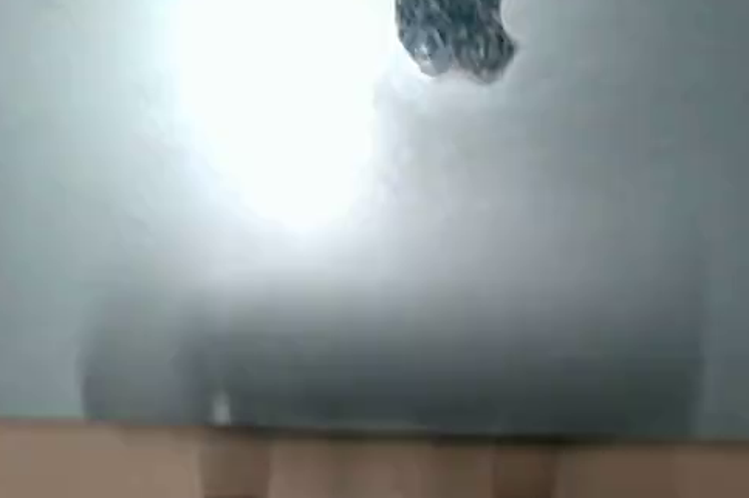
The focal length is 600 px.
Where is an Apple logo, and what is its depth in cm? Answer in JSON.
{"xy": [449, 20], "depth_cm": 15.3}
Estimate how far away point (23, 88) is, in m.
0.153
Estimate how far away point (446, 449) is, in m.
0.169
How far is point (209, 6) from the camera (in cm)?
14.9
